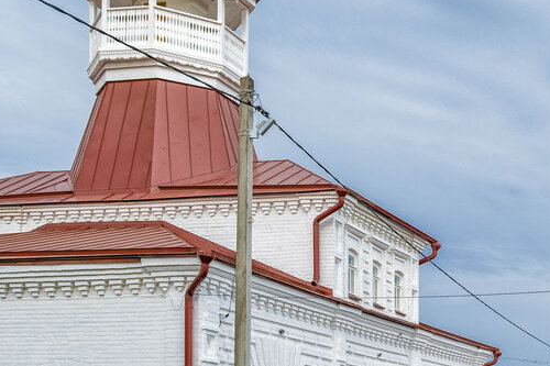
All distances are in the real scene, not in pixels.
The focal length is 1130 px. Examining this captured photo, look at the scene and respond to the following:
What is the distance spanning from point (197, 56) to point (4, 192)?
598 centimetres

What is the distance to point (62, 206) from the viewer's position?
92.3 ft

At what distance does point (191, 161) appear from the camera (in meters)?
29.8

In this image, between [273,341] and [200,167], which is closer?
[273,341]

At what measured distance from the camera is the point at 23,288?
836 inches

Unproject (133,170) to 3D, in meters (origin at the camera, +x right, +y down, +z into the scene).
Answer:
(-3.56, -0.29, 29.39)

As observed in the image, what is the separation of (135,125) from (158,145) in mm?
992

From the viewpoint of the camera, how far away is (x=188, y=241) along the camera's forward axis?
73.2 feet

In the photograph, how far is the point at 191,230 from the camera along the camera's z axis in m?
27.4

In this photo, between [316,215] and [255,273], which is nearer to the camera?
[255,273]

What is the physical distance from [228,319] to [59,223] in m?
7.96

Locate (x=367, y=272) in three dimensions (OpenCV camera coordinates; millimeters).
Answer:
(2464, 2368, 29832)

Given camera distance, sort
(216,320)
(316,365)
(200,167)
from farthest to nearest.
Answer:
(200,167) → (316,365) → (216,320)

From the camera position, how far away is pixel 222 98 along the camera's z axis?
31.6 m

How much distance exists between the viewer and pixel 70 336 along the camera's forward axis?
819 inches

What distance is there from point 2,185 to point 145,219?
17.1ft

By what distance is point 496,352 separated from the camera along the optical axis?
38.0 meters

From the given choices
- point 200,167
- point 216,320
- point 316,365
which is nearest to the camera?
point 216,320

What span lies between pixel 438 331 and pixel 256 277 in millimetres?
12848

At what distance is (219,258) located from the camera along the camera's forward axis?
20.3 m

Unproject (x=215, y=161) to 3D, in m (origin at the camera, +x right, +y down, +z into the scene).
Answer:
(-1.55, -0.57, 30.21)

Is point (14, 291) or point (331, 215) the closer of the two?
point (14, 291)

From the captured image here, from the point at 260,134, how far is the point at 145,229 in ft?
25.1
